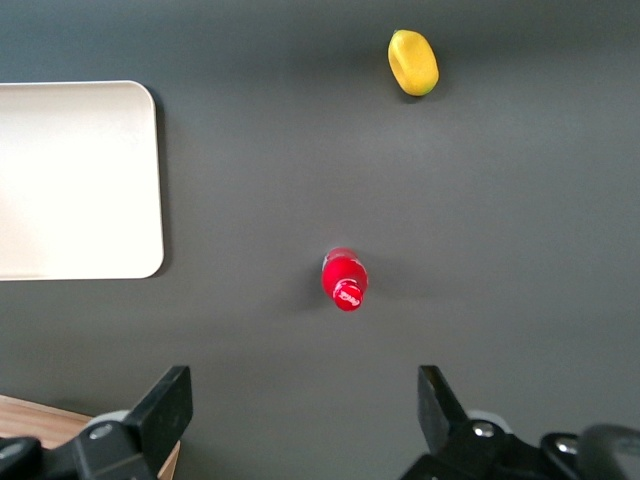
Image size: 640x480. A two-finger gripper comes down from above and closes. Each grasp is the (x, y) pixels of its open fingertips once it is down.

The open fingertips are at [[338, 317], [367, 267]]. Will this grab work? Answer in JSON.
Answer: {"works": true}

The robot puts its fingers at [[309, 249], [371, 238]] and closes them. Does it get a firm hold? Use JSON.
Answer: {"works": false, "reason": "misses"}

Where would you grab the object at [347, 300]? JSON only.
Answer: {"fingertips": [[317, 292], [378, 282]]}

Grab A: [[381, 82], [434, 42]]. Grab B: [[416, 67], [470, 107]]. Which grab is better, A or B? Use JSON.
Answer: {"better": "A", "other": "finger_hits_object"}

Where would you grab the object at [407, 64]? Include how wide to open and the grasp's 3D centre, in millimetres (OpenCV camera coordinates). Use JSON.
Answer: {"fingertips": [[386, 41], [437, 87]], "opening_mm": 90, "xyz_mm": [115, -232, 505]}

